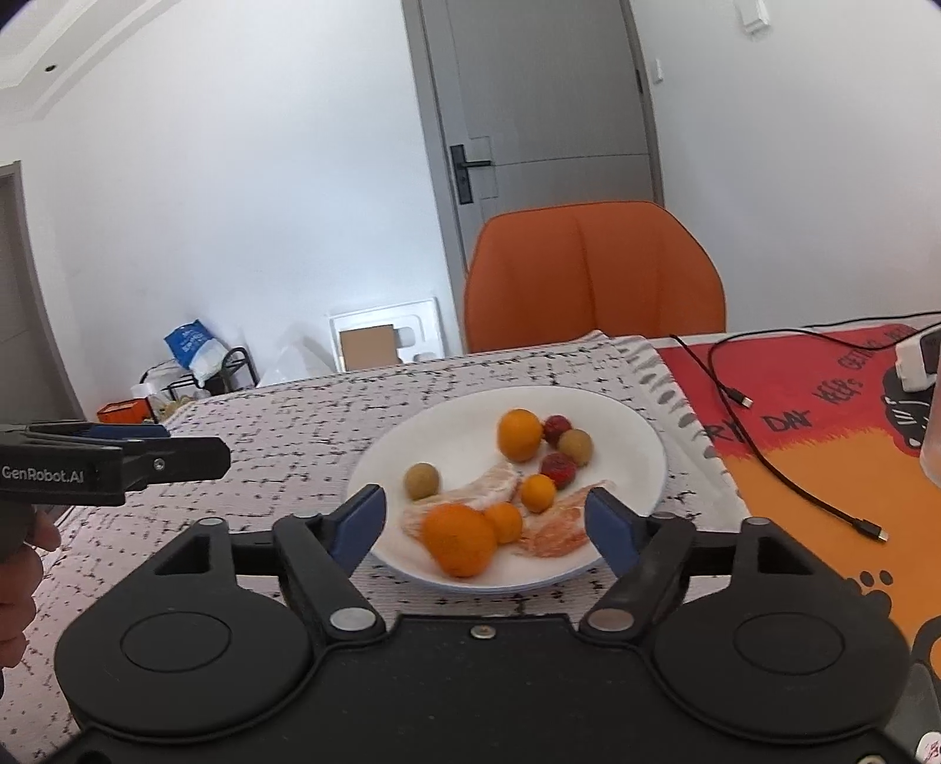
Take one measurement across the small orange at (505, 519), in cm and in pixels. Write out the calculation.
True size: about 2.4 cm
Opposite edges: (497, 504), (516, 541)
Apparent size = sqrt((516 - 497)^2 + (541 - 504)^2) = 42 px
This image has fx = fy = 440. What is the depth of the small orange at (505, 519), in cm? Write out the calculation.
Distance from the camera = focal length * true size / apparent size = 440 * 2.4 / 42 = 25.1 cm
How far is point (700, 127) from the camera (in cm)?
105.6
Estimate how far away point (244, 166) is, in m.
1.513
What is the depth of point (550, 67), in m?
1.334
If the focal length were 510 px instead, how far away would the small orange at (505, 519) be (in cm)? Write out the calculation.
Distance from the camera = focal length * true size / apparent size = 510 * 2.4 / 42 = 29.1 cm
